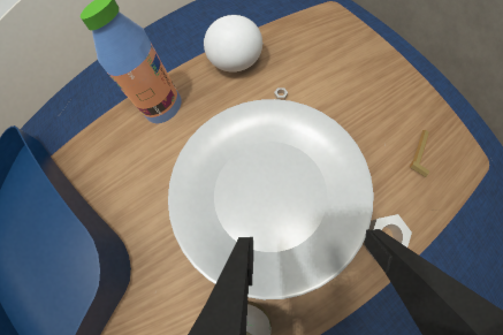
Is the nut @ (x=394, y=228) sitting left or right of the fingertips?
Right
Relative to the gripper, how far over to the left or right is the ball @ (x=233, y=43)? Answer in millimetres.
Left: 53 mm
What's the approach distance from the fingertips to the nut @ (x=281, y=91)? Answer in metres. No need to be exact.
0.17 m
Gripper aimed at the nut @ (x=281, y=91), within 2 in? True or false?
False
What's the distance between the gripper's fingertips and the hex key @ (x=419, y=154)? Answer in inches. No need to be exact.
7 in
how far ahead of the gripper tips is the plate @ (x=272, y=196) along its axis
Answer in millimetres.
107 mm
